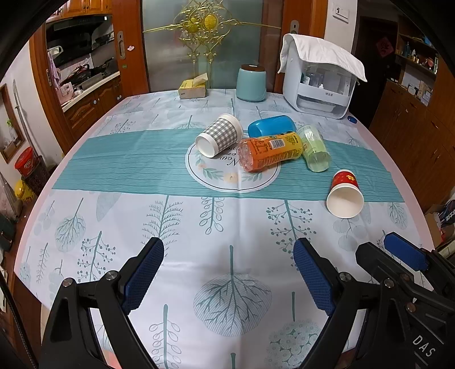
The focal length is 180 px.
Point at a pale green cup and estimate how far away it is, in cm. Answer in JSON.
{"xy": [314, 147], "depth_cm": 31.9}
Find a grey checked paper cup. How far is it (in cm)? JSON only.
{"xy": [220, 134], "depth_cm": 33.3}
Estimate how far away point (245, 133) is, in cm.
43.7
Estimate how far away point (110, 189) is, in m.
0.31
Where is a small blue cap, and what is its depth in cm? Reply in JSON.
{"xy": [353, 119], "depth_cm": 57.8}
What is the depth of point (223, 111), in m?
0.52
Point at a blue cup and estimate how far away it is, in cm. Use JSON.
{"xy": [272, 126], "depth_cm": 36.6}
